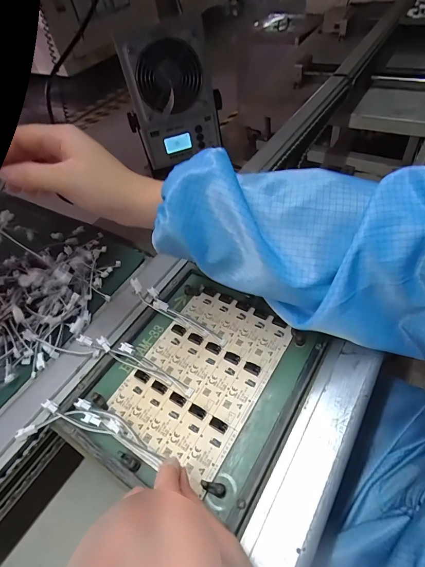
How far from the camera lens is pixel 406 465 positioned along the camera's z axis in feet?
1.386

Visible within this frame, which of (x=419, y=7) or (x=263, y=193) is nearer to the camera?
(x=263, y=193)

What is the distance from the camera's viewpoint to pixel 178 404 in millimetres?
323

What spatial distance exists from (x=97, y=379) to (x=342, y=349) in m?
0.255

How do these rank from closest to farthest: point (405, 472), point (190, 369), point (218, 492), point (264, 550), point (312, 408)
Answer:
point (264, 550) < point (218, 492) < point (312, 408) < point (190, 369) < point (405, 472)

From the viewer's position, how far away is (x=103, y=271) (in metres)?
0.438

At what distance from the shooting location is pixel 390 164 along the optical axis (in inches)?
37.10

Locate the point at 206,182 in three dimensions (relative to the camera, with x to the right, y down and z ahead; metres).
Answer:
(-0.005, -0.078, 0.253)

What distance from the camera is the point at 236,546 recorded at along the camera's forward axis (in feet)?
0.679

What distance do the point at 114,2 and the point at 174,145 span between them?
23.6 cm

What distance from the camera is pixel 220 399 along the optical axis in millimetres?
323

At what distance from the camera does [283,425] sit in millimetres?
291

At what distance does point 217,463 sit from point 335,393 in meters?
0.124

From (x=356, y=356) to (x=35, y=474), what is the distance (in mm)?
343

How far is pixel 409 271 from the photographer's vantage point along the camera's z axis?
0.834 feet

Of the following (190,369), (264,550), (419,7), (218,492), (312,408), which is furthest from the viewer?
(419,7)

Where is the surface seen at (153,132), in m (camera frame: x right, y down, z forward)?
(-0.108, -0.274, 0.597)

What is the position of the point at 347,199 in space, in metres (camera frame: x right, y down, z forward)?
(0.105, -0.065, 0.256)

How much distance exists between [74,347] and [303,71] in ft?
2.801

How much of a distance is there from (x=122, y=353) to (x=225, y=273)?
152 mm

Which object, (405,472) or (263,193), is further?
(405,472)

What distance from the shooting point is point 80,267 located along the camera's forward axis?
45.2 cm

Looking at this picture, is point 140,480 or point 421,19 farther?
point 421,19
